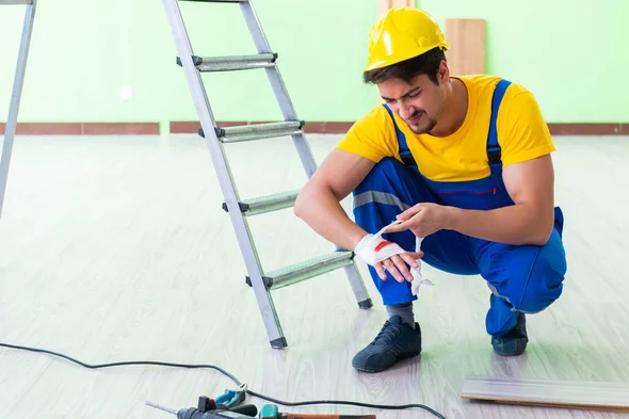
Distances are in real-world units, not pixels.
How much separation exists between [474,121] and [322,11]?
592cm

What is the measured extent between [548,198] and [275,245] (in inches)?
80.6

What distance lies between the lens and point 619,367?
2.56m

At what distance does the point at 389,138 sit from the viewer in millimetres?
2516

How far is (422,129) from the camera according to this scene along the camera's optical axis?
2289 millimetres

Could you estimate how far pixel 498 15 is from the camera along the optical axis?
26.1ft

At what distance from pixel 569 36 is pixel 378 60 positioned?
6134mm

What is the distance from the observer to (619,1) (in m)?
7.82

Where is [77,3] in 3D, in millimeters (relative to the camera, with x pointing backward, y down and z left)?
(-8170, -1842, 2123)

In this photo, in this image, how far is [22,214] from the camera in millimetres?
4849

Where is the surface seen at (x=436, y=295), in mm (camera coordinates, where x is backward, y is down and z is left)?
(-3315, 314, -444)

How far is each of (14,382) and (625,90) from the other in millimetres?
6646

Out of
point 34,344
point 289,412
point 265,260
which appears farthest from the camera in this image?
point 265,260

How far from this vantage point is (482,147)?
7.88 feet

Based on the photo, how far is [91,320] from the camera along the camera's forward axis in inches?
120

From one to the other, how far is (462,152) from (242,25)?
5953mm

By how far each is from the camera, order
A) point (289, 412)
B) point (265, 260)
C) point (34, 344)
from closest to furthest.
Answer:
point (289, 412), point (34, 344), point (265, 260)

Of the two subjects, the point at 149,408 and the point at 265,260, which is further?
the point at 265,260

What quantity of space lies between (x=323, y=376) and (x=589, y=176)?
383 centimetres

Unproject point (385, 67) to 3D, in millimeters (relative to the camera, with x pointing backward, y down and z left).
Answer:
(-2225, -346, -173)

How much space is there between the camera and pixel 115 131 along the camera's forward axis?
8.36 meters

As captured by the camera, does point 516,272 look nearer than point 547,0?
Yes

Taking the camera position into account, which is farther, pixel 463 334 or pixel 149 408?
pixel 463 334
